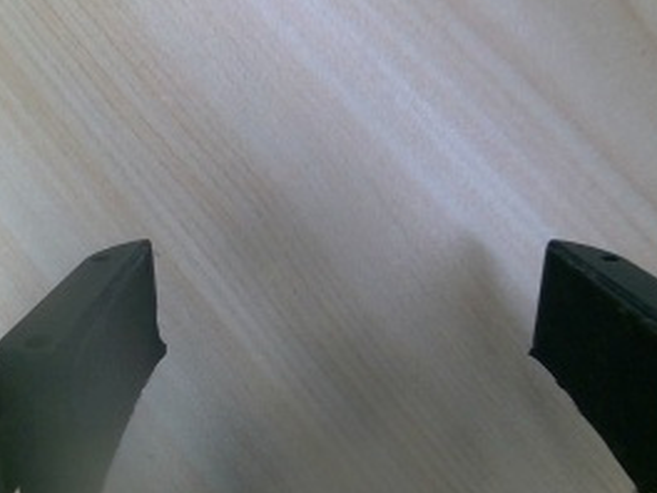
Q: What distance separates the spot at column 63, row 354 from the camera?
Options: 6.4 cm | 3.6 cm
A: 6.4 cm
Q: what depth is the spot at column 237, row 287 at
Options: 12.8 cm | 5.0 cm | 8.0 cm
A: 12.8 cm
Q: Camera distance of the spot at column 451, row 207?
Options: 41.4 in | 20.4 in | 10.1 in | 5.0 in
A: 5.0 in
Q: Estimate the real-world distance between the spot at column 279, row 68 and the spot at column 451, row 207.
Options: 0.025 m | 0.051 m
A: 0.051 m
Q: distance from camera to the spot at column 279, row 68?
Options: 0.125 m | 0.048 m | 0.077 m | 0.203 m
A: 0.125 m
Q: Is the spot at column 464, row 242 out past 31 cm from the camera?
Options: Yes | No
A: No
